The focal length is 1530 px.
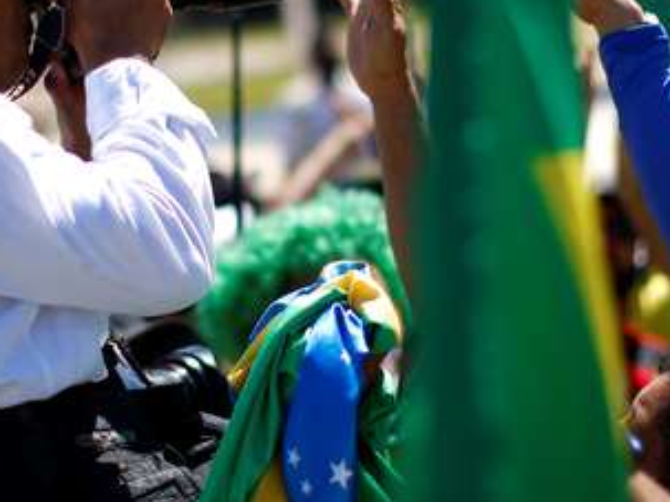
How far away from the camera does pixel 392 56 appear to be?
7.12 ft

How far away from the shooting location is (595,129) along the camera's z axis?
392 inches

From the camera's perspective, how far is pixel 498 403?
1020mm

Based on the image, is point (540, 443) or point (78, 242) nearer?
point (540, 443)

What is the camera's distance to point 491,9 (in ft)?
3.54

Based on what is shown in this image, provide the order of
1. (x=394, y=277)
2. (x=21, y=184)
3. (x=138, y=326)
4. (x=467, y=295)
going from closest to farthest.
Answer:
(x=467, y=295) < (x=21, y=184) < (x=394, y=277) < (x=138, y=326)

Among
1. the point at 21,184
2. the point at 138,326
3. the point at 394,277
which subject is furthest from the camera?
the point at 138,326

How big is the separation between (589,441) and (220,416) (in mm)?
1108

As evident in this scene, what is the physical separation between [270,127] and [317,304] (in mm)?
20053

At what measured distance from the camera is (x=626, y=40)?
2.17 metres

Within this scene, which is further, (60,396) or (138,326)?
(138,326)

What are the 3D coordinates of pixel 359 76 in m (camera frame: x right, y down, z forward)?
(0.03, -0.25, 2.20)

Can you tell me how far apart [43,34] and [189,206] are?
362 millimetres

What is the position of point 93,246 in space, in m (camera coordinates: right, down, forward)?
(-0.28, -0.01, 1.74)

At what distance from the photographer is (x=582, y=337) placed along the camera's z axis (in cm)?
110

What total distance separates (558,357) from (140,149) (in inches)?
33.9

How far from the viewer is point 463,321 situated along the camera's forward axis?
1.02 m

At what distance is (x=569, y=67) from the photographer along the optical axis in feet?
3.87

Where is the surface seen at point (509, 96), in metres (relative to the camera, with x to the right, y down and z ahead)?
(0.12, -0.11, 1.08)

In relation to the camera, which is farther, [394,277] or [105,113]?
[394,277]

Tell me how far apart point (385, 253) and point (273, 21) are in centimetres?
4888

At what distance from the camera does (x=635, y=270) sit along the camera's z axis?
5.08m

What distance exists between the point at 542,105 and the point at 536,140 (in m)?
0.03
